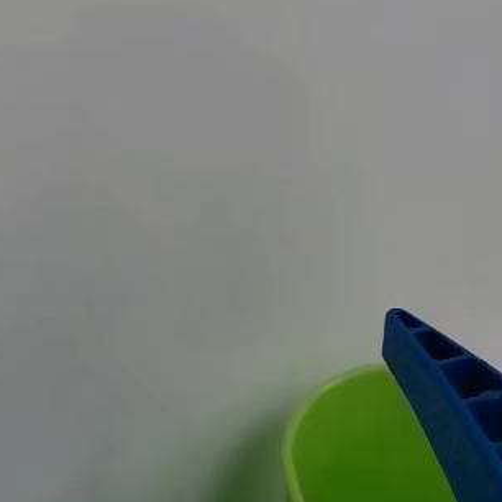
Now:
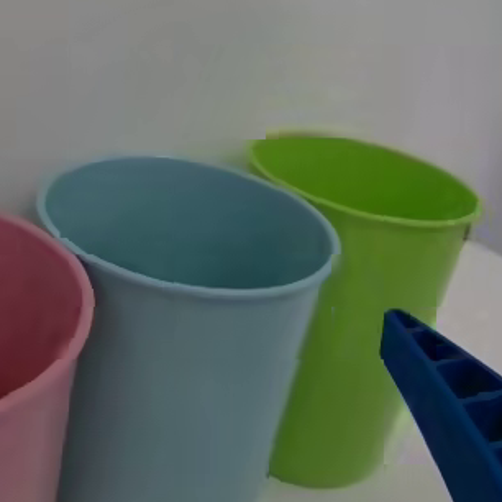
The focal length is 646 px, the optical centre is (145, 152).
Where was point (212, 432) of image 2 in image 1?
out of view
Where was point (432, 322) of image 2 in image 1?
out of view
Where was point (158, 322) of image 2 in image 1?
out of view
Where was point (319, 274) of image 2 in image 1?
out of view
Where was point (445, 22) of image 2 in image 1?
out of view
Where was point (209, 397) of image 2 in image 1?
out of view
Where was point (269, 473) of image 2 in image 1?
out of view
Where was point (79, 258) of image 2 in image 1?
out of view
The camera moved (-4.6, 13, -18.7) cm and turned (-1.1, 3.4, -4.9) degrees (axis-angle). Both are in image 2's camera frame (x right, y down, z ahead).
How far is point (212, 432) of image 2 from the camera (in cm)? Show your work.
In image 1: out of view, so can't triangulate
Depth ≈ 31.8 cm
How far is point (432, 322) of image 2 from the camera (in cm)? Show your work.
In image 1: out of view, so can't triangulate
Depth ≈ 45.2 cm
